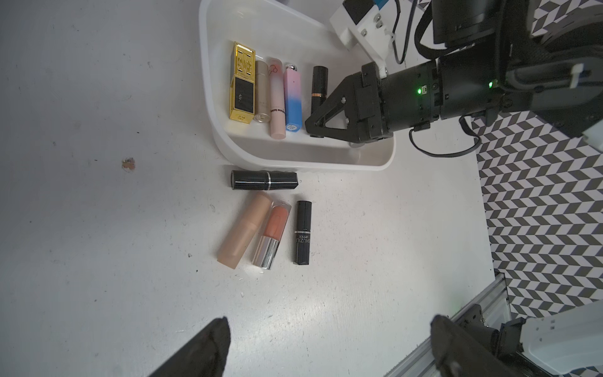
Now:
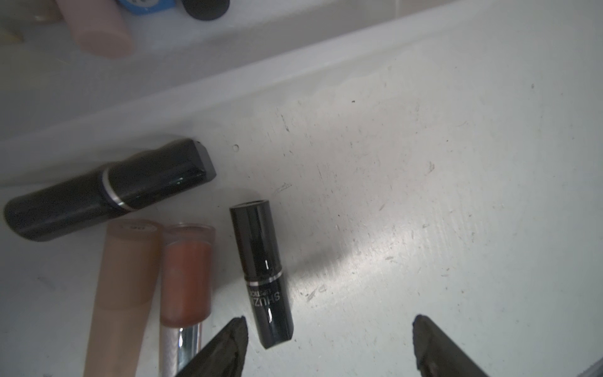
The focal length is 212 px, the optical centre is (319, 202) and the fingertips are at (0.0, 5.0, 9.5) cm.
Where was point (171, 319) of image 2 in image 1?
[269, 234]
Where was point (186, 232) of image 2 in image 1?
[281, 204]
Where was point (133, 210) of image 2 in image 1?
[269, 189]
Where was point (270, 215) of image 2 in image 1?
[311, 208]
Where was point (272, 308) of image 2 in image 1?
[305, 244]
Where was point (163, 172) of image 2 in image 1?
[286, 178]
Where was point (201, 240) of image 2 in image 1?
[286, 209]
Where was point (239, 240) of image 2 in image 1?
[298, 213]
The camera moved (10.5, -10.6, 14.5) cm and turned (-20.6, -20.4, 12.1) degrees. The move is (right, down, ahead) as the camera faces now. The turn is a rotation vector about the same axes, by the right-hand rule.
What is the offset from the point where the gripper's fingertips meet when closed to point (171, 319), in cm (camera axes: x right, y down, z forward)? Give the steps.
Same point in image 1: (269, 234)
Lens distortion: small
Corrected for the turn = (269, 234) rotated by (20.6, 20.4, -12.1) degrees = (345, 158)
Shift in x = 345 - 171 = 174 px
Pixels from centre = 345 - 319 = 26 px
Depth = (focal length × move right - pixels from centre × move ahead) / shift = (212 × 10.5 - 26 × 14.5) / 174 = (2226 - 377) / 174 = 1849 / 174 = 10.6 cm
Right of the camera ≈ -7.5 cm
Down from the camera ≈ 5.5 cm
Offset = (right, down, depth) - fingertips = (-7.5, 5.5, 10.6) - (0.0, 5.0, 9.5) = (-7.5, 0.5, 1.1) cm
If I closed now, would that point be between the fingertips? no
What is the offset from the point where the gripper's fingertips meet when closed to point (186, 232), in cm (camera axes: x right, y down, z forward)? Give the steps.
Same point in image 1: (281, 204)
Lens distortion: small
Corrected for the turn = (281, 204) rotated by (20.6, 20.4, -12.1) degrees = (350, 125)
Shift in x = 350 - 186 = 164 px
Pixels from centre = 350 - 319 = 31 px
Depth = (focal length × move right - pixels from centre × move ahead) / shift = (212 × 10.5 - 31 × 14.5) / 164 = (2226 - 449.5) / 164 = 1776.5 / 164 = 10.8 cm
Right of the camera = (x - centre x) × depth / focal length = (186 - 319) × 10.8 / 212 = -6.8 cm
Down from the camera = (y - centre y) × depth / focal length = (232 - 202) × 10.8 / 212 = 1.5 cm
Offset = (right, down, depth) - fingertips = (-6.8, 1.5, 10.8) - (0.0, 5.0, 9.5) = (-6.8, -3.5, 1.3) cm
If I closed now, would that point be between the fingertips? no
